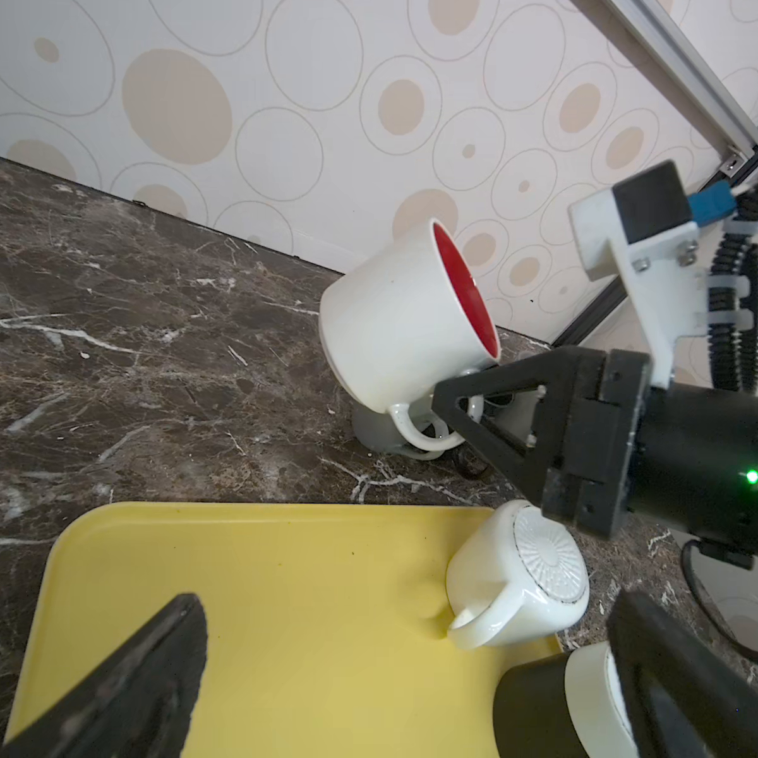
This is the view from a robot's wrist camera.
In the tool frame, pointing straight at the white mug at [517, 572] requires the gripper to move down.
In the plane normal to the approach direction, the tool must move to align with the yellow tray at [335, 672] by 47 millimeters to the left and 202 millimeters down.
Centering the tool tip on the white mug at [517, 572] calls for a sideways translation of 81 millimeters to the right.
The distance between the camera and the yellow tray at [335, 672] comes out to 283 millimeters.
